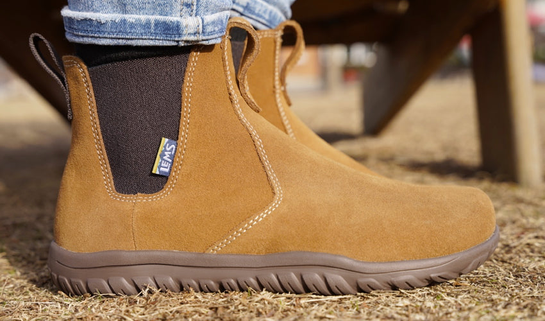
Looking at the picture, what's the actual width of the lems label tag? Reply in plain English.
=> I'd estimate 0.011 m.
Measure the tan suede chelsea boot at (247, 204) for me, longest side. Reply in plain English.
=> I'd put the tan suede chelsea boot at (247, 204) at 0.293 m.
Where along the depth axis is the rolled denim cuff at (143, 28), counting from the camera? Reply in plain English.
=> The camera is 0.482 m from the rolled denim cuff at (143, 28).
